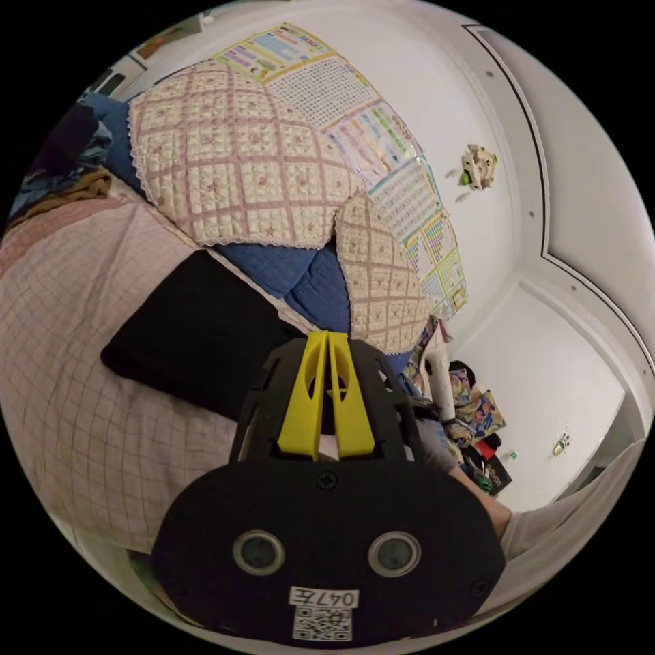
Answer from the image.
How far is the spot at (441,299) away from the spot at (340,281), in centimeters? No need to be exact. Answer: 223 centimeters
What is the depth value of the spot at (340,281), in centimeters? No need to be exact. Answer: 112 centimeters
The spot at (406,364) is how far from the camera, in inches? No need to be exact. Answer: 80 inches
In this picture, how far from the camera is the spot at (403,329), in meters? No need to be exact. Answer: 1.61 meters
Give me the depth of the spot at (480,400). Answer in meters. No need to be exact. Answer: 2.52 meters
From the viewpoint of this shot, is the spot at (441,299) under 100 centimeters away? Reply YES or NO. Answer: NO
